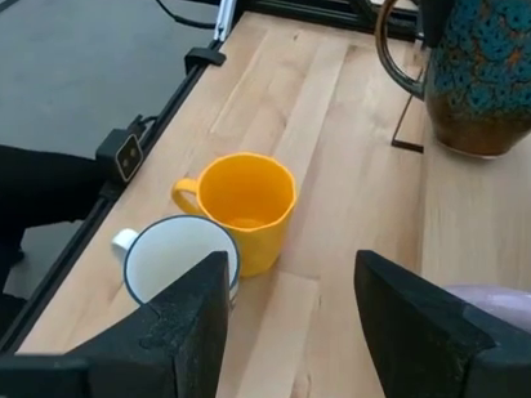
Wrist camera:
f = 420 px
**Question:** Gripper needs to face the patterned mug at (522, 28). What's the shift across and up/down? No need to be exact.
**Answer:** 15 centimeters right and 6 centimeters up

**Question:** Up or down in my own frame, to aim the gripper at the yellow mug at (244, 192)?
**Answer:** Down

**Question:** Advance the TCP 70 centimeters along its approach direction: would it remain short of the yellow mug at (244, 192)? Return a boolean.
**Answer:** False

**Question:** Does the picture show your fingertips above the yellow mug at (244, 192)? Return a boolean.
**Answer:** False

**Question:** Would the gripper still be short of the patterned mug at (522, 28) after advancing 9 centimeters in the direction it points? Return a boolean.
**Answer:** True

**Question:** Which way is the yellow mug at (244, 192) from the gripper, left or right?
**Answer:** Left

